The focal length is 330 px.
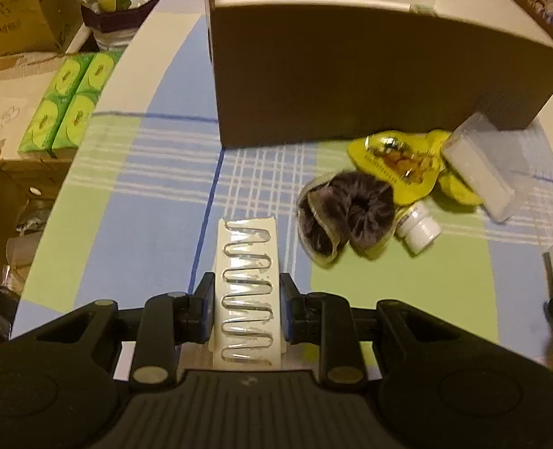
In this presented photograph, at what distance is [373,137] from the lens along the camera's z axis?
0.836 feet

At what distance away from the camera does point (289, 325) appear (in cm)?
10.8

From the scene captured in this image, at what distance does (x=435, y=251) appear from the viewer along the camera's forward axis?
0.729 ft

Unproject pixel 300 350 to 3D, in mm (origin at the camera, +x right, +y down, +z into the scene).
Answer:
(14, 72, 179)

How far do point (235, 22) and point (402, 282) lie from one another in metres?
0.19

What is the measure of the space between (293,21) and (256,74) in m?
0.04

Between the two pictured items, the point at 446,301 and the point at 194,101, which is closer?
the point at 446,301

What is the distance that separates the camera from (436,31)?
167 millimetres

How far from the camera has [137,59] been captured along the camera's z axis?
0.29m

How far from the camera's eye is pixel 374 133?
0.850ft

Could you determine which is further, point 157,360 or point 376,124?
point 376,124

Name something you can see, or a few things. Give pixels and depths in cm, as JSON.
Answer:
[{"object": "brown cardboard box", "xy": [346, 64], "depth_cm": 18.7}, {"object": "white blister card", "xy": [246, 295], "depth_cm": 13.4}]

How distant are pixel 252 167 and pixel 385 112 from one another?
11.0 cm

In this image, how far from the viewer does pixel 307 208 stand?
19.9cm

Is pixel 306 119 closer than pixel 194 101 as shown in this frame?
Yes

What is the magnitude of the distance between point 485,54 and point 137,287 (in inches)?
11.44

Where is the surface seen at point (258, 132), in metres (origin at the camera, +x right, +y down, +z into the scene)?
(-0.013, -0.066, 0.233)

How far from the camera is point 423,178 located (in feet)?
0.71
